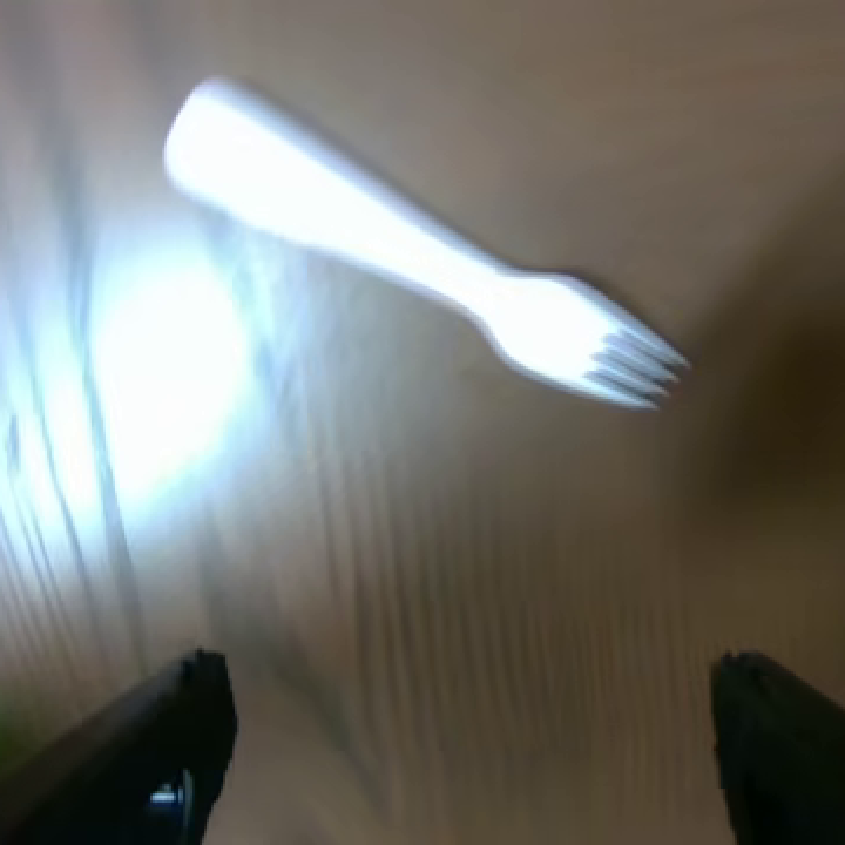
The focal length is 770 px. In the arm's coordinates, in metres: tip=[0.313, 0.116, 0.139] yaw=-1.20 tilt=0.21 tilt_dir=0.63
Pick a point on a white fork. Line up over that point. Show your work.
White fork: pixel (247, 160)
Where the gripper would land: (488, 414)
Gap right in the image ≈ -0.074 m
Gap up in the image ≈ 0.076 m
Image right, in the arm's axes = (cos(yaw), sin(yaw)) = (cos(-1.20), sin(-1.20)) = (0.362, -0.932)
Image up, in the arm's axes = (-sin(yaw), cos(yaw)) = (0.932, 0.362)
Move = gap right × image right + gap up × image up = -0.074 × (0.362, -0.932) + 0.076 × (0.932, 0.362) = (0.044, 0.096) m
New position = tip + move = (0.313, 0.116) + (0.044, 0.096) = (0.357, 0.212) m
Distance to move = √(0.044² + 0.096²) = 0.106 m
Lined up before the move (within 0.02 m)? 0.106 ≥ 0.02, so no
